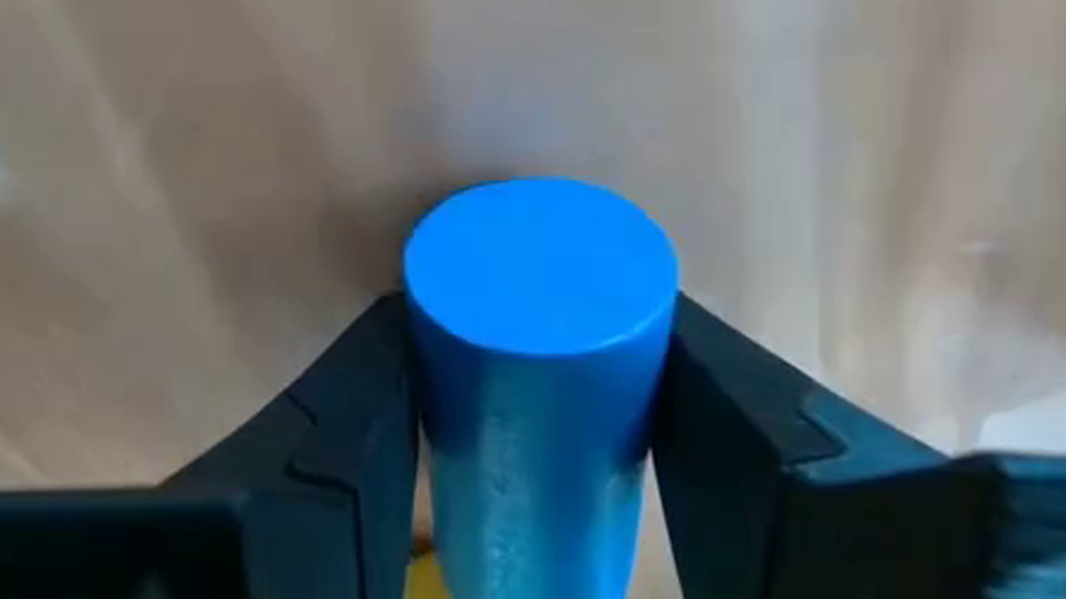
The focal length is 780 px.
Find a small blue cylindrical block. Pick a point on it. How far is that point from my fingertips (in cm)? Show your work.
Where the fingertips would meet: pixel (524, 324), depth ≈ 10.9 cm
Small blue cylindrical block: pixel (542, 270), depth ≈ 8.5 cm
Ahead = object depth - fingertip depth = 8.5 - 10.9 = -2.4 cm
Right of the fingertips ≈ 0.0 cm
Down from the fingertips ≈ -1.0 cm
Total distance = √(ahead² + right² + down²) = √((-2.4)² + 0.0² + (-1.0)²) = 2.6 cm
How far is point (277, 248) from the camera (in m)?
0.11
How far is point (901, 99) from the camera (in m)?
0.11
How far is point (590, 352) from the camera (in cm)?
7.7
